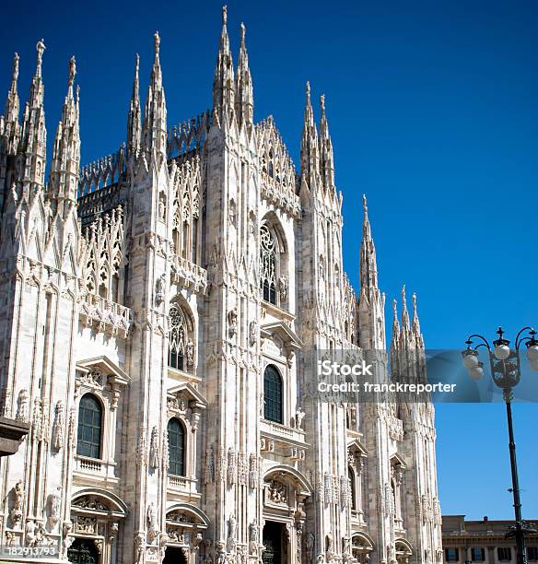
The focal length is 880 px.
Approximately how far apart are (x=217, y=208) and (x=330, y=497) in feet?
46.0

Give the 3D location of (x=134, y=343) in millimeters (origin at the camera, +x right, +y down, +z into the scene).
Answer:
(-4903, 2226, 31875)

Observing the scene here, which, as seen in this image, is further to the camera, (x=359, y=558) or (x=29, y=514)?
(x=359, y=558)

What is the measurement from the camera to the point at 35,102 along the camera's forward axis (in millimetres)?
30125

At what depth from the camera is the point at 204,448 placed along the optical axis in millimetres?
34156

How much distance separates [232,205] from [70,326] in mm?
11776

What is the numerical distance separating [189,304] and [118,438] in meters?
6.69

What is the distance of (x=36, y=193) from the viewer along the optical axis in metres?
28.5

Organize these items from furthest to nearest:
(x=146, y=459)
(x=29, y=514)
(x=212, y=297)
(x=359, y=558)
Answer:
(x=359, y=558) > (x=212, y=297) > (x=146, y=459) > (x=29, y=514)

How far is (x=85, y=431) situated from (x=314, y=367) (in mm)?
14845

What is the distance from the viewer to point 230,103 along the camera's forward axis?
39.5 metres

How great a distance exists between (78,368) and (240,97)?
55.7 feet

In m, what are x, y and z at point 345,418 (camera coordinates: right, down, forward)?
(3.71, 6.68, 42.81)

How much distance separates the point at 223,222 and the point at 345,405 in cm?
1236

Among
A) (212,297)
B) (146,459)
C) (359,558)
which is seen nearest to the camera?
(146,459)

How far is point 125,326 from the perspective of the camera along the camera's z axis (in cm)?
3166

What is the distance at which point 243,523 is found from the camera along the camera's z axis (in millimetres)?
34188

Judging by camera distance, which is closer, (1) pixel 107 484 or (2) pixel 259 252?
(1) pixel 107 484

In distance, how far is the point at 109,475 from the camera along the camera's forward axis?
98.5 ft

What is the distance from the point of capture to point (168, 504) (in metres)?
31.6

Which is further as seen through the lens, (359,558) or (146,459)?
(359,558)

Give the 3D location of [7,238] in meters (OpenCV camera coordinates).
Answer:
(-8.30, -1.39, 27.88)

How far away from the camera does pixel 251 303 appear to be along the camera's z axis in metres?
37.7
